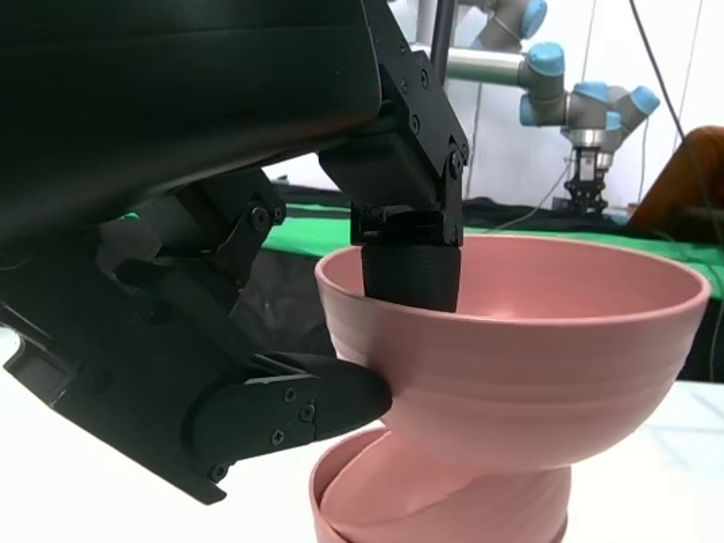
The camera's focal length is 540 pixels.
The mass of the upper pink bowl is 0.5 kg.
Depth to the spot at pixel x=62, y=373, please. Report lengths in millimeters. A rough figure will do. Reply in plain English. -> Depth: 82mm.
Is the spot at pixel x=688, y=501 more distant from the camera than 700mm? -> no
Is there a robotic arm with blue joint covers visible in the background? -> Yes, a robotic arm with blue joint covers is visible in the background.
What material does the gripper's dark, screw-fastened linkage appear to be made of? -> Black metal
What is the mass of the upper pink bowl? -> 0.5 kg
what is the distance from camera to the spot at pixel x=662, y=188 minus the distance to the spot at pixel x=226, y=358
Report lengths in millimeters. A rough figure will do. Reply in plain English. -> The gap is 926mm.
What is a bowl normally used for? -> A bowl is normally used for holding or serving food.
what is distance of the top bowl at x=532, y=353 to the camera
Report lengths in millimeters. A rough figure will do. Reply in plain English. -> Somewhere near 119mm.
